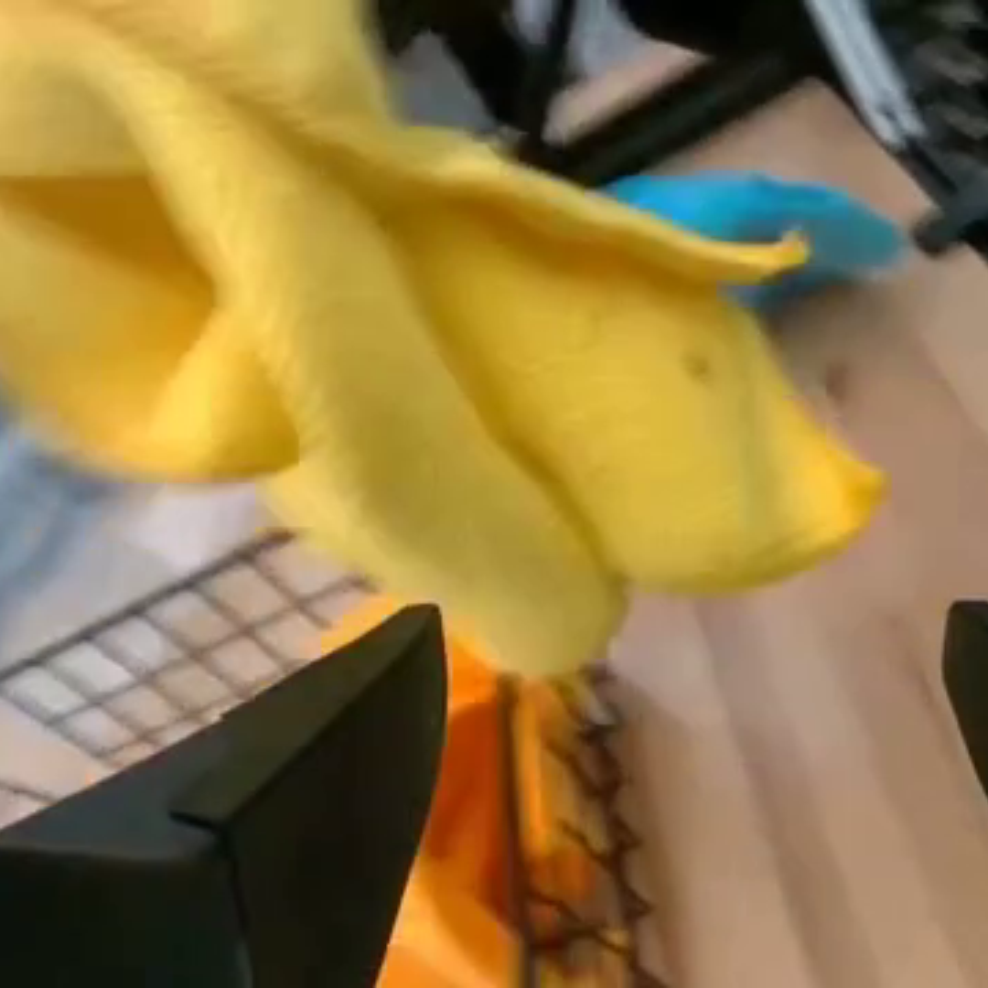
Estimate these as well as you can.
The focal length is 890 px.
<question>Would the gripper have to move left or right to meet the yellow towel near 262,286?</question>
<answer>Left</answer>
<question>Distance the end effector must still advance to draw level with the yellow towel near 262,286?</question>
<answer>11mm</answer>
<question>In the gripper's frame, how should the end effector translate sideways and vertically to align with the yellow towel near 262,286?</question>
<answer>Left: 52mm / up: 43mm</answer>
